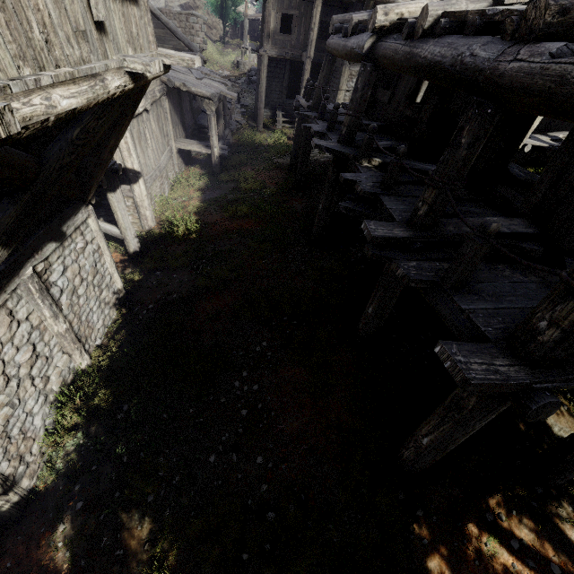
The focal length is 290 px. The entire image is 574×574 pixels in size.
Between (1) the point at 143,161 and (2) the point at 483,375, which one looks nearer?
(2) the point at 483,375

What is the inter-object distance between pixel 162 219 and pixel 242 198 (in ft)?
11.6

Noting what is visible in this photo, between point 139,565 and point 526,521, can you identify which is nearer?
point 139,565

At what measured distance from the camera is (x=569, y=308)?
2.41m

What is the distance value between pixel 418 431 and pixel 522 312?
2067 mm

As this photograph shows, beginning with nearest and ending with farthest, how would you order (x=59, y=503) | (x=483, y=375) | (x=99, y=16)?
(x=483, y=375) < (x=99, y=16) < (x=59, y=503)

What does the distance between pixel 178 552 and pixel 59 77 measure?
589 centimetres

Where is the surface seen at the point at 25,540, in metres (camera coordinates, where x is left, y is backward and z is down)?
(4.15, -4.55, 4.02)

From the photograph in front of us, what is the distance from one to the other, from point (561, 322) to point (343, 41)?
30.9 ft

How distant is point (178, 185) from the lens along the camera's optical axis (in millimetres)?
13953

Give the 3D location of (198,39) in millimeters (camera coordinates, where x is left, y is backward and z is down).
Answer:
(7763, -25219, -21712)

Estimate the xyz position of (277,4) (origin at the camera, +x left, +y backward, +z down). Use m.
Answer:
(0.56, -16.98, -16.69)

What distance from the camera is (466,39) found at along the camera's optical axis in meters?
3.96

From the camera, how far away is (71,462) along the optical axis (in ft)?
16.9

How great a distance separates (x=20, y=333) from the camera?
4.80 meters

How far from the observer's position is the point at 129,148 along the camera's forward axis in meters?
9.91

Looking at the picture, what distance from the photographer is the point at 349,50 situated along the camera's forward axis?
7.57 m

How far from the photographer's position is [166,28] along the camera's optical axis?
18.2 meters

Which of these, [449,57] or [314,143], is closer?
[449,57]

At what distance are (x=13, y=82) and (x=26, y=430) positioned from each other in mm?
5498

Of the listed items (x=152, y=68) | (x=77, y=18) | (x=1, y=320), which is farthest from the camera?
(x=1, y=320)

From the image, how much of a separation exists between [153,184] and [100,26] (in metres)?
9.98

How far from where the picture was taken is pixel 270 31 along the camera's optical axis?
58.3 feet
